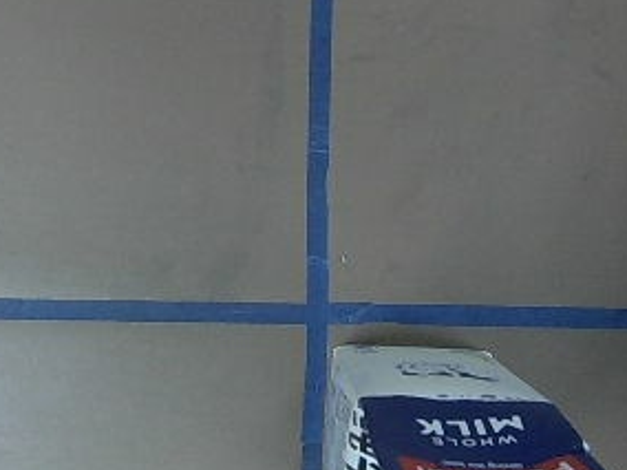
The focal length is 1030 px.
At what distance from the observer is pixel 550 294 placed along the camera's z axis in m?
0.488

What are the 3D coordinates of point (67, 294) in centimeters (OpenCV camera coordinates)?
(-11.6, 2.8, 47.6)

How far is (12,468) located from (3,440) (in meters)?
0.015

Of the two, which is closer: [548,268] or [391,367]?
[391,367]

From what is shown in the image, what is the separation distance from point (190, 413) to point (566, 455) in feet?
0.669

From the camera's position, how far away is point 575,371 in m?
0.491

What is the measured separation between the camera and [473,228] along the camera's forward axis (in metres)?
0.483

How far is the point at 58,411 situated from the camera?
0.480 meters

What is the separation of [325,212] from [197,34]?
0.101 meters

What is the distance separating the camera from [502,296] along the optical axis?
0.487 metres

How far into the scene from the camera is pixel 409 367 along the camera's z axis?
0.421 m

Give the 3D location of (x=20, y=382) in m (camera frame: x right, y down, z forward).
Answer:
(-0.138, 0.070, 0.478)

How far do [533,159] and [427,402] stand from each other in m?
0.155

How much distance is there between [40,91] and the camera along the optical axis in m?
0.468

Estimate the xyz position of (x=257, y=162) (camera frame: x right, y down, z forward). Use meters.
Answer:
(-0.026, -0.034, 0.476)

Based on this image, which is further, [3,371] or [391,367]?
[3,371]

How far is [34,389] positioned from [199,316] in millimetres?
86

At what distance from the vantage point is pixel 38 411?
0.480 m

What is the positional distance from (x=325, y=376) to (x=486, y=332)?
0.258 ft

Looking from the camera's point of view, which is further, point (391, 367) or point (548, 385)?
point (548, 385)

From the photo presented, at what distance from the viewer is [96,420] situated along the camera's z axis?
0.482 meters
